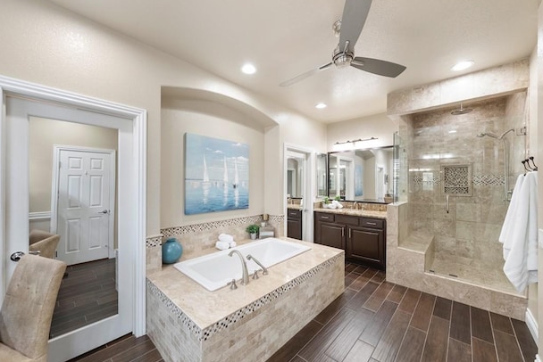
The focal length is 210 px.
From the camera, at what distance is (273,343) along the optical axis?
70.6 inches

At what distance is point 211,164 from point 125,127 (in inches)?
43.8

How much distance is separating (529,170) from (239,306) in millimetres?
3063

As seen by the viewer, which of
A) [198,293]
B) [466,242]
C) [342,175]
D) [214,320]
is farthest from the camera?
[342,175]

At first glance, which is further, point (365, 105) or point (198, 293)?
point (365, 105)

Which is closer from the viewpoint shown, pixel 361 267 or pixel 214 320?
pixel 214 320

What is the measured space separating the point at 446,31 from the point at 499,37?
0.52 meters

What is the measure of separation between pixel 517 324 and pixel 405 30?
3.11 meters

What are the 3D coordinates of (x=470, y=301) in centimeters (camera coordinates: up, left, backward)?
(-143, -235, -251)

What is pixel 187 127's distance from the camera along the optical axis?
109 inches

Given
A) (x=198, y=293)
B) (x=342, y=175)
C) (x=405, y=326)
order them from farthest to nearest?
(x=342, y=175), (x=405, y=326), (x=198, y=293)

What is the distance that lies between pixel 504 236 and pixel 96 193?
151 inches

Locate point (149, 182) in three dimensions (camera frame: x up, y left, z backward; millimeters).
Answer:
(-15, 1208, -2099)

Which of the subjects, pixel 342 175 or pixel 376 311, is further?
pixel 342 175

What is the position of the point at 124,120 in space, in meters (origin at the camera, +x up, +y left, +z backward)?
(0.57, 1.40, -2.02)

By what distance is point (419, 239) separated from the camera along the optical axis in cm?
353

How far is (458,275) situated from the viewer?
2943mm

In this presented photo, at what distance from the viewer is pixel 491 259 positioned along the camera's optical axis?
10.6 ft

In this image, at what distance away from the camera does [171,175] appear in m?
2.62

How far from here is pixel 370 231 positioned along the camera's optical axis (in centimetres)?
359

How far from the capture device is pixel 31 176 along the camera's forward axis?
1.59 meters

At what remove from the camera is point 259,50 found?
2186 millimetres

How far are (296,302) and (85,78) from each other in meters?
2.70
